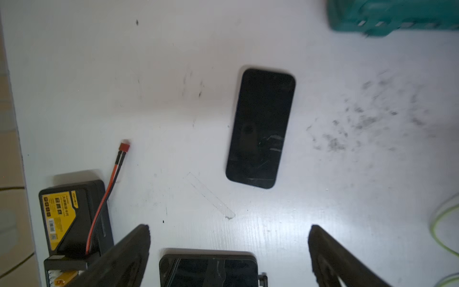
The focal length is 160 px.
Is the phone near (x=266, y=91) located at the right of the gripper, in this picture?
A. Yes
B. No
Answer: A.
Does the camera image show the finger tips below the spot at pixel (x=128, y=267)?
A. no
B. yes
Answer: A.
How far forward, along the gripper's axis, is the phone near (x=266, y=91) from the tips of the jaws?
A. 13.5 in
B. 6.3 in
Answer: B.
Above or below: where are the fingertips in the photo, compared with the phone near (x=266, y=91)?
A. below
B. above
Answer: A.
